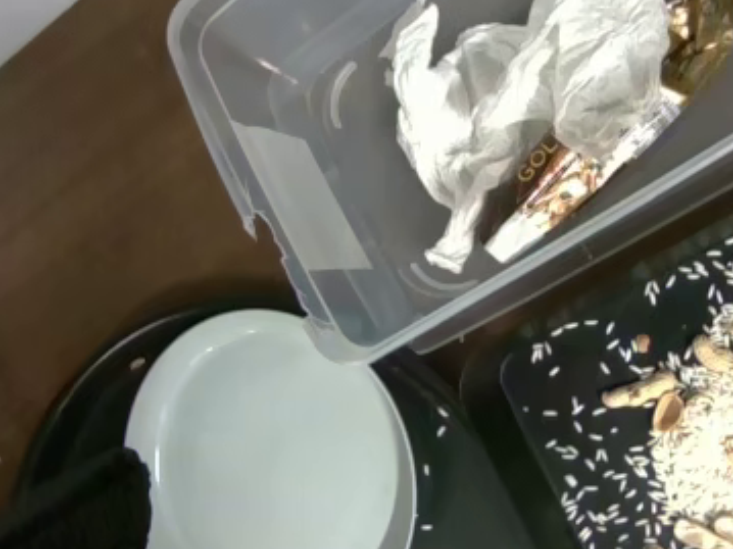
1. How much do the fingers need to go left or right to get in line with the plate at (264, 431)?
11.5cm to the left.
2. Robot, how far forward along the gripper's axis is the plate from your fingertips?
It's 23.2cm.
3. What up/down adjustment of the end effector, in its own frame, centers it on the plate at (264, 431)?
It's 18.9cm down in the gripper's frame.
